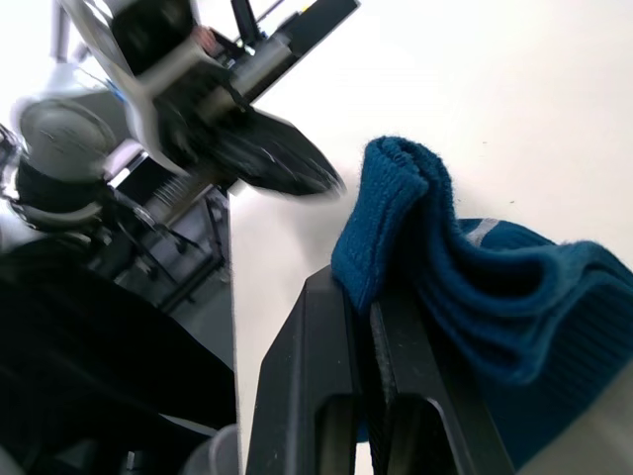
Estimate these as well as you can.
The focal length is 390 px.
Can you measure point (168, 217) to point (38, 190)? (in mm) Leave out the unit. 151
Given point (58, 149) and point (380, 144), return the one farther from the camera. point (58, 149)
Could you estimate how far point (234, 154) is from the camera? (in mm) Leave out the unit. 168
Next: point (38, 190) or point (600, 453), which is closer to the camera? point (600, 453)
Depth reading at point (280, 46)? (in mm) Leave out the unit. 183
